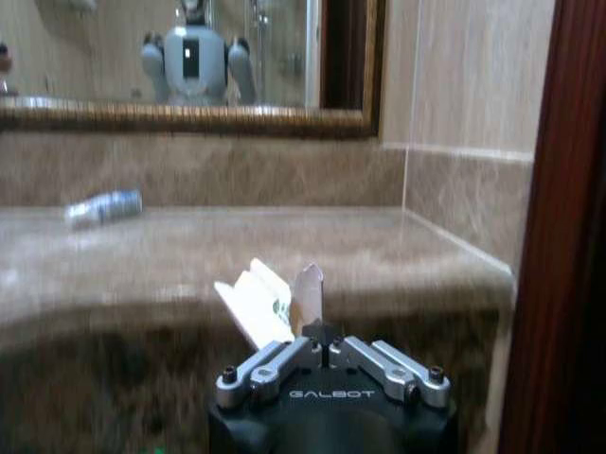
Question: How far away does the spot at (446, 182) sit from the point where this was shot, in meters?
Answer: ~0.607 m

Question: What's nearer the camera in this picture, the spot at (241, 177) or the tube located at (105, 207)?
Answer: The tube located at (105, 207)

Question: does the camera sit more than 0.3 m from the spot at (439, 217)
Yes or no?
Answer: Yes

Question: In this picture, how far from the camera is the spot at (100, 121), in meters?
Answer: ~0.669 m

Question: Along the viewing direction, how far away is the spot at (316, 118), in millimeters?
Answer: ~711 mm

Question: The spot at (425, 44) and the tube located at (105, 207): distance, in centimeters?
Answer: ~73.7 cm

